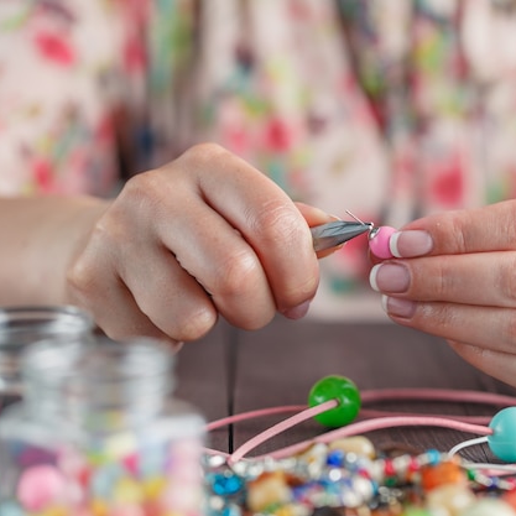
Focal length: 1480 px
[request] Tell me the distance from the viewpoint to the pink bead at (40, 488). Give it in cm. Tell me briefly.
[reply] 37.3 cm, roughly.
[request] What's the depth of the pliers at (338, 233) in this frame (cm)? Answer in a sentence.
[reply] I'd estimate 48.1 cm.
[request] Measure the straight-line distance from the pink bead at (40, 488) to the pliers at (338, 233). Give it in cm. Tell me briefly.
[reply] ~14.7 cm
